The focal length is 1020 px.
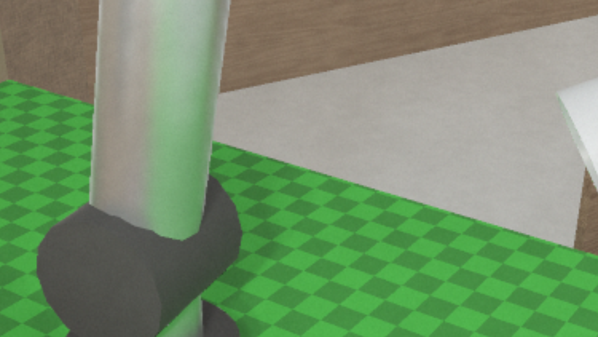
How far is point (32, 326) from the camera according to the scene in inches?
32.83

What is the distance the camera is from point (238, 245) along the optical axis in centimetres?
75.2

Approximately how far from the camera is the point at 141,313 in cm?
67.3

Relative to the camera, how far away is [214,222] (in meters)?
0.72

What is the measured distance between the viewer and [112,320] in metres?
0.69

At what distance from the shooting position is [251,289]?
882 mm

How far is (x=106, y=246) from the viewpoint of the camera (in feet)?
2.17
